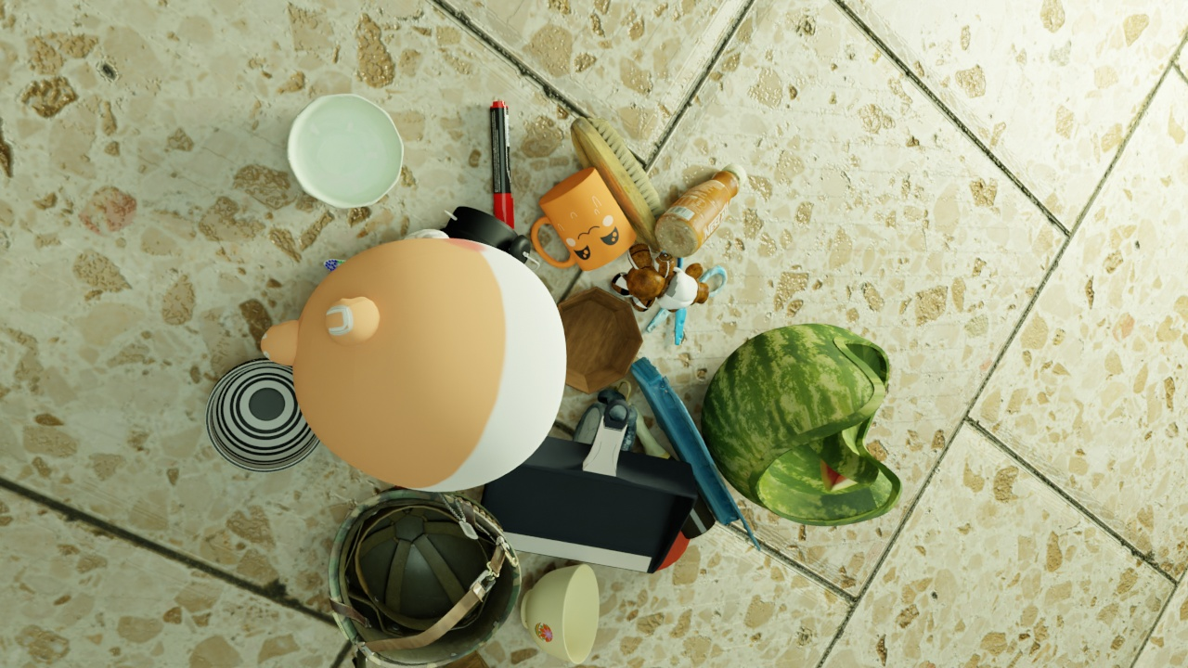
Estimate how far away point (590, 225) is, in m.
0.97
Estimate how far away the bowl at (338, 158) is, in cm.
89.9
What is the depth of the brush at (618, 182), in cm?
102.1
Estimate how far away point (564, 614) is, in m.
1.03
